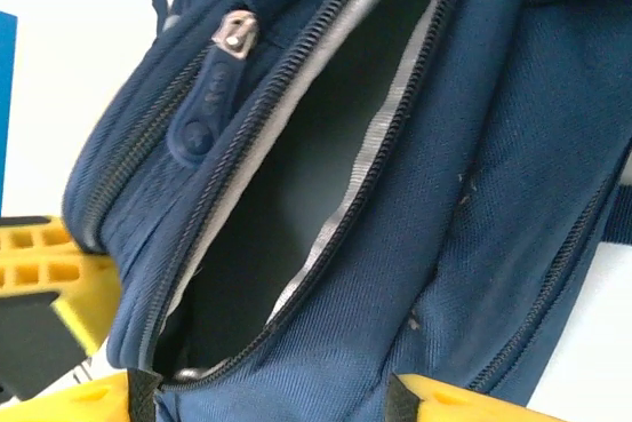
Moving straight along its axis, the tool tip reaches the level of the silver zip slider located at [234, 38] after two inches.
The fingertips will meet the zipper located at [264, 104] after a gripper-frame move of zero inches to the left, two inches up and two inches forward.
